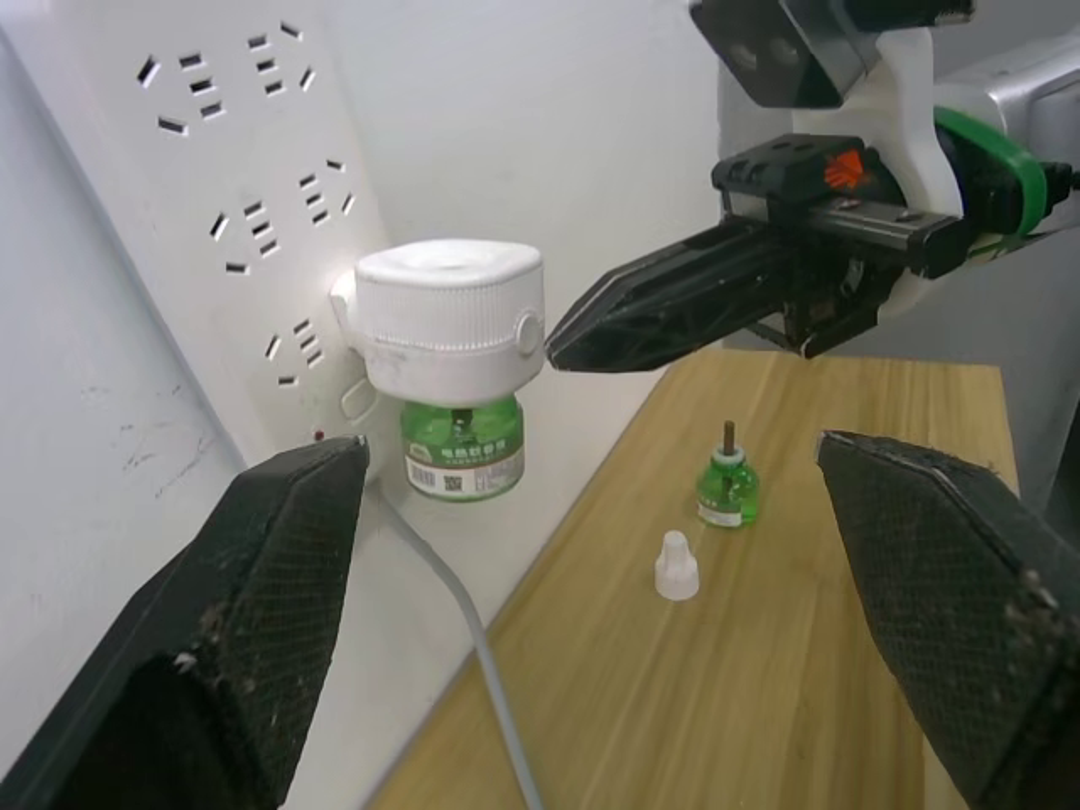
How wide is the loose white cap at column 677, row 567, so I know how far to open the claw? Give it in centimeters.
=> roughly 2.6 centimetres
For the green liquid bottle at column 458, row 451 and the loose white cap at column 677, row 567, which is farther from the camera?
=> The loose white cap is further away.
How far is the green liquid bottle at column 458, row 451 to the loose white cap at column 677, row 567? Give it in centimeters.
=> Looks like 23.9 centimetres.
